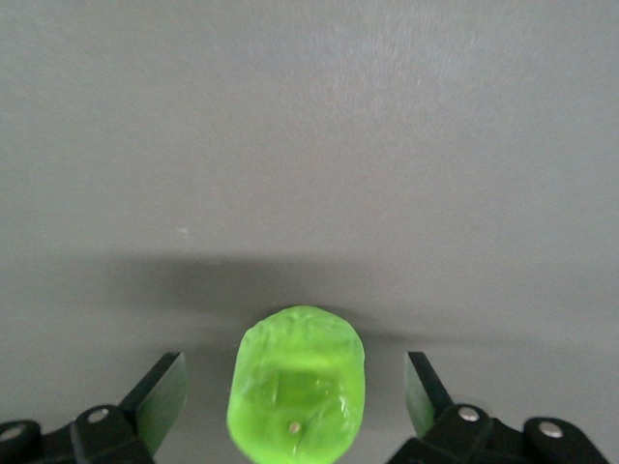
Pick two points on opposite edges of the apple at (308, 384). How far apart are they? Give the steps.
True span ≈ 5.7 cm
Edges: (231, 384), (365, 384)
Apparent span = 365 - 231 = 134 px
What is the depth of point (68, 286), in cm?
21.0
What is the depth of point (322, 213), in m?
0.20
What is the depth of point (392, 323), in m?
0.21
